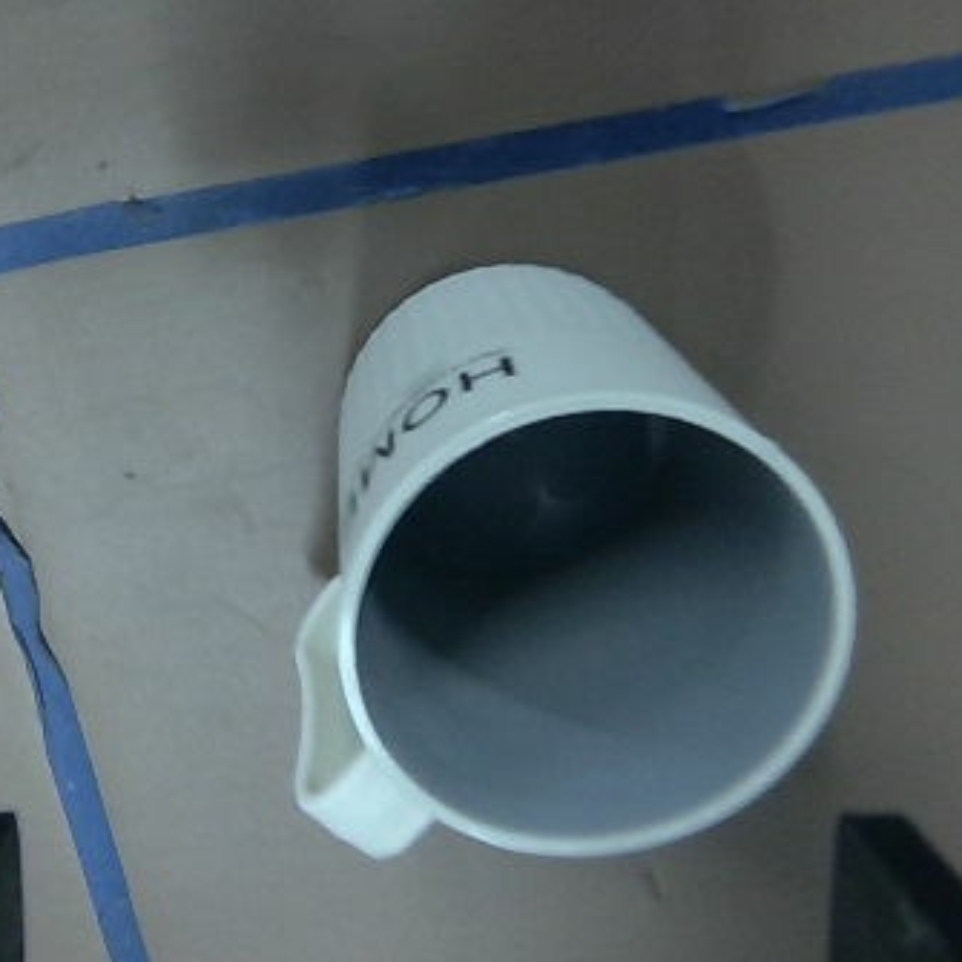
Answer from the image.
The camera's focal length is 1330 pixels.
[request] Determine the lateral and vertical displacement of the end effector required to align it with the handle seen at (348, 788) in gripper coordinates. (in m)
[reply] Go 0.006m to the left and 0.026m down.
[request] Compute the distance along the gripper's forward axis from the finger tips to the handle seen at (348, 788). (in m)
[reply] 0.075m ahead.
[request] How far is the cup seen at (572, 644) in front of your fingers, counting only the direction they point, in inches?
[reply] 4.7in more.
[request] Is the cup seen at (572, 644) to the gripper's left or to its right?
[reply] My answer: right.
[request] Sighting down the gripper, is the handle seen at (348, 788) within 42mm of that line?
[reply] Yes.
